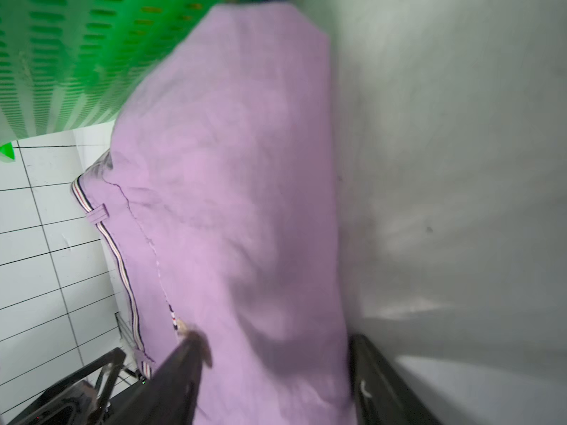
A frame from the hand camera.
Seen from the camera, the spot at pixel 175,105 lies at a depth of 74 mm.
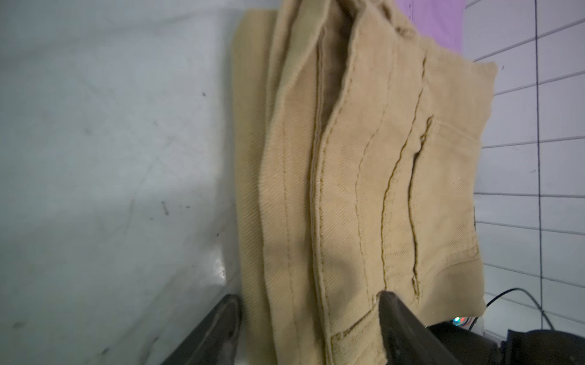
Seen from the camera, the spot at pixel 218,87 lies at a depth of 89 mm.
